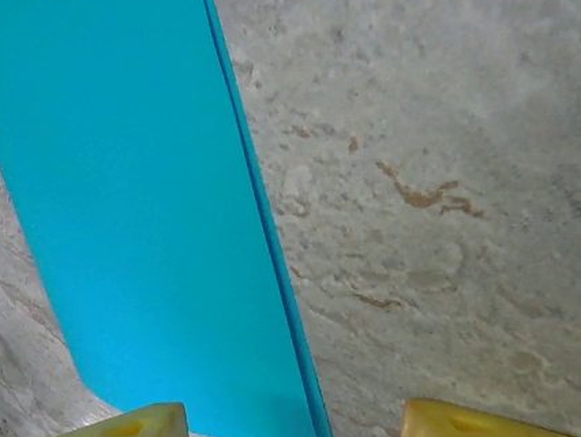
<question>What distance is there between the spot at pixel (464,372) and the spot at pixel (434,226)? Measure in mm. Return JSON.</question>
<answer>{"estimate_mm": 24}</answer>
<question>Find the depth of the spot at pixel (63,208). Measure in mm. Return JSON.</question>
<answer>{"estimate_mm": 143}</answer>
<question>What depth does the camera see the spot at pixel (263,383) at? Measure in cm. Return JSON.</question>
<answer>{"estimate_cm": 11.5}</answer>
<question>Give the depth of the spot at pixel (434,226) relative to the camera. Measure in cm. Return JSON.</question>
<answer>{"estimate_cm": 7.5}</answer>
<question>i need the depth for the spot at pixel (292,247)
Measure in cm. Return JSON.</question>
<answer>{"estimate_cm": 9.4}</answer>
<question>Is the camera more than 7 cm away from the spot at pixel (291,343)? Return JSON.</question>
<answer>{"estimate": true}</answer>
